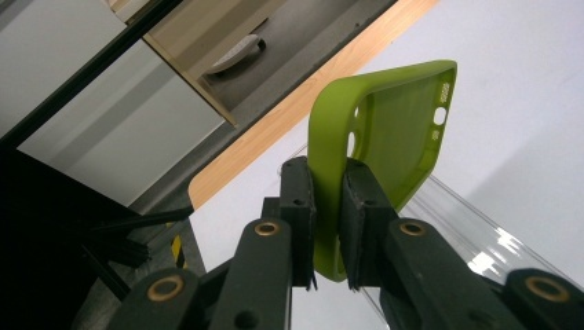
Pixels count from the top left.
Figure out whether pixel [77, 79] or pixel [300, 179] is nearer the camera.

pixel [300, 179]

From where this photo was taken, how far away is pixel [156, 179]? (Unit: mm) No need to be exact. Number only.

1539

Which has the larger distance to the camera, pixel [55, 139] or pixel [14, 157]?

pixel [55, 139]

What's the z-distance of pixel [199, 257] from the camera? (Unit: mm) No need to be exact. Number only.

1235

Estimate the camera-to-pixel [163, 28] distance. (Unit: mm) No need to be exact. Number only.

1183

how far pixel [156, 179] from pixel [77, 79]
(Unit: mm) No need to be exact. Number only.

740

